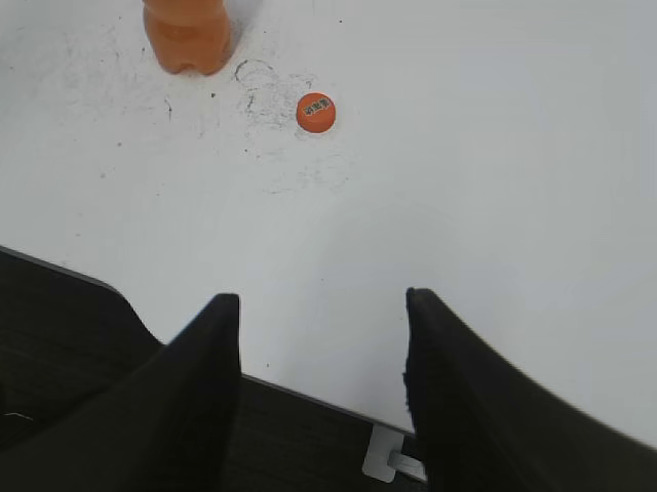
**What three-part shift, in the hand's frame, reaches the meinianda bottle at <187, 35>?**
You'd move 3.5 inches to the left, 1.9 inches up and 10.8 inches forward.

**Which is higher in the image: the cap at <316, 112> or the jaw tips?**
The cap at <316, 112> is higher in the image.

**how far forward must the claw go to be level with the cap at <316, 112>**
It's 10.6 inches.

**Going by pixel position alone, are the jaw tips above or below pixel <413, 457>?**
In the photo, the jaw tips are above pixel <413, 457>.

